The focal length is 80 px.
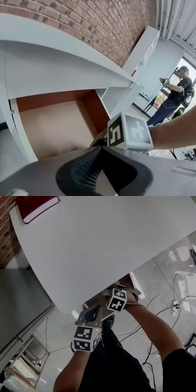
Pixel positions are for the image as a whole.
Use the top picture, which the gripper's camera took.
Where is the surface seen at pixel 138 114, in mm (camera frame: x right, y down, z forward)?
(1334, 521, 2357)

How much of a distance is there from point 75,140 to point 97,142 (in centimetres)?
9.3

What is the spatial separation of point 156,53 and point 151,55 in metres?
0.263

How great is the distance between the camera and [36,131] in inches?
7.01

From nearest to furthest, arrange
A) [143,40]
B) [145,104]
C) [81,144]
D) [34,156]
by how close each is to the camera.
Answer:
[34,156] < [81,144] < [143,40] < [145,104]

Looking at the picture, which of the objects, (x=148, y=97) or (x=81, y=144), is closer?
(x=81, y=144)

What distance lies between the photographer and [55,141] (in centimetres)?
20.2

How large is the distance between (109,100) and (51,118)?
2.376ft

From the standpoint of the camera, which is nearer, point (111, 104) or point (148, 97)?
point (111, 104)

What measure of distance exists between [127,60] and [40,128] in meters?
1.763

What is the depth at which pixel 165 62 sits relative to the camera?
6.722 feet

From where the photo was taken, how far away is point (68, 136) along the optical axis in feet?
0.804

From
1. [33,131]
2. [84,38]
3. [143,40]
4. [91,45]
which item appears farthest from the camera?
[143,40]

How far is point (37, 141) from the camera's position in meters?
0.166

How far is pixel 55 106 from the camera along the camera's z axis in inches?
10.48

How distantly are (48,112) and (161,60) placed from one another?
3219 mm

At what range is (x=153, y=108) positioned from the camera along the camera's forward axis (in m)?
2.517

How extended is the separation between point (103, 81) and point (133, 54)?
1587 millimetres

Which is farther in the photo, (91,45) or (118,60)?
(118,60)

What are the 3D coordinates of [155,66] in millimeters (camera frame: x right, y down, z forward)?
(1890, -1103, 2234)

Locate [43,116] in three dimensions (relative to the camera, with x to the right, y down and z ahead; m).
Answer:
(-0.169, 0.053, 0.216)

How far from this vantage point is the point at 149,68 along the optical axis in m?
2.338

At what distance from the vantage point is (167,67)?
2046mm
